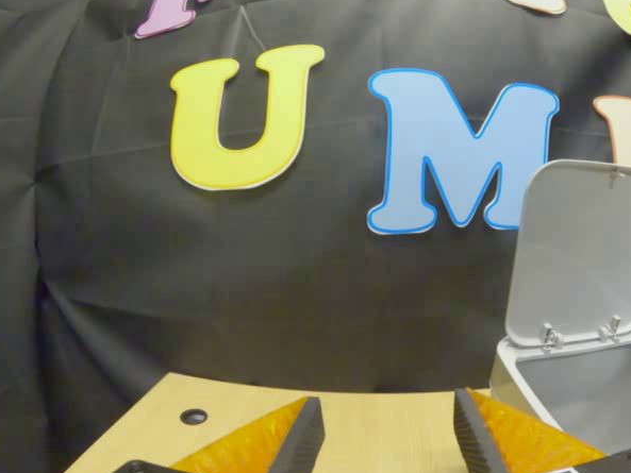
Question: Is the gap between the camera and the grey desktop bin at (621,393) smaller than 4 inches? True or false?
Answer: false

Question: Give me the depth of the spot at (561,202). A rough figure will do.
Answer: 10 inches

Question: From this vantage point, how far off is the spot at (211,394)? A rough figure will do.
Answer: 26 inches

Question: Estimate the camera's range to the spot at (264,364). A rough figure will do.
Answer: 27 inches

